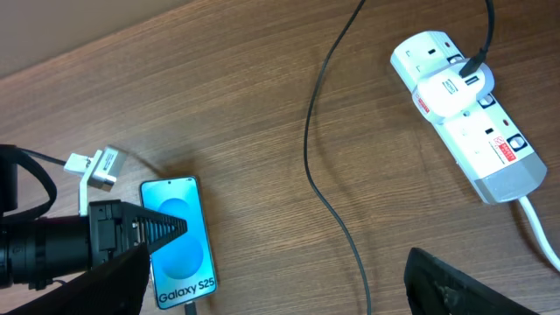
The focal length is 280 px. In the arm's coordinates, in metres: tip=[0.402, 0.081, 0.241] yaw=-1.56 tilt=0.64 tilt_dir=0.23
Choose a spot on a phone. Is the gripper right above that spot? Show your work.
Phone: pixel (184, 272)
Going straight down, the gripper lands at: (311, 227)
Error right in the picture ~ -0.147 m
Error up in the picture ~ -0.053 m
Picture right, in the arm's axes = (cos(yaw), sin(yaw)) = (cos(-1.56), sin(-1.56)) = (0.011, -1.000)
Picture up, in the arm's axes = (-sin(yaw), cos(yaw)) = (1.000, 0.011)
Move = error right * picture right + error up * picture up = -0.147 * (0.011, -1.000) + (-0.053) * (1.000, 0.011) = (-0.055, 0.146) m
Goal = tip + move = (0.402, 0.081) + (-0.055, 0.146) = (0.347, 0.227) m
Distance to move = sqrt((-0.055)**2 + 0.146**2) = 0.156 m
Lined up (within 0.02 m)? 0.156 >= 0.02, so no
